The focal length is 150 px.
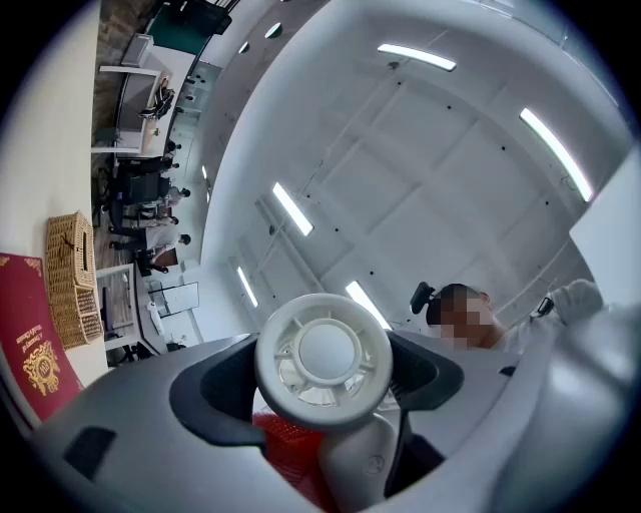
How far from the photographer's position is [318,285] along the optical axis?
3193 mm

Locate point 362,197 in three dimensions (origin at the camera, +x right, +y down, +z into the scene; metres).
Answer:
(0.782, -1.140, 2.635)

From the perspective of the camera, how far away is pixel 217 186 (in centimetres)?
290.1

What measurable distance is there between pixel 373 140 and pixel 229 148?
2.806m

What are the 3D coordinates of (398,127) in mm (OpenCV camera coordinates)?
(1376, -2317, 1988)

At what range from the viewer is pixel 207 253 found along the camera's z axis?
4106 millimetres

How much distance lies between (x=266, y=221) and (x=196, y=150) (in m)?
4.848

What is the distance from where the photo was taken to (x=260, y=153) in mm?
2916

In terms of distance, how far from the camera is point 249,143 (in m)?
2.573

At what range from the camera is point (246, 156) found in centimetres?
277.6

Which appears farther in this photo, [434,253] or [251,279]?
[251,279]

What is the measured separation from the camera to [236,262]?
488.6 centimetres

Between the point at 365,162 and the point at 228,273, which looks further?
the point at 228,273

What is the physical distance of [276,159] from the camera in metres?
3.264

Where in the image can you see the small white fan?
[324,356]

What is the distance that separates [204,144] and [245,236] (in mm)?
4376

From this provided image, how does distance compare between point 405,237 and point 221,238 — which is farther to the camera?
point 221,238

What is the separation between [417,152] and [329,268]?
270.7cm
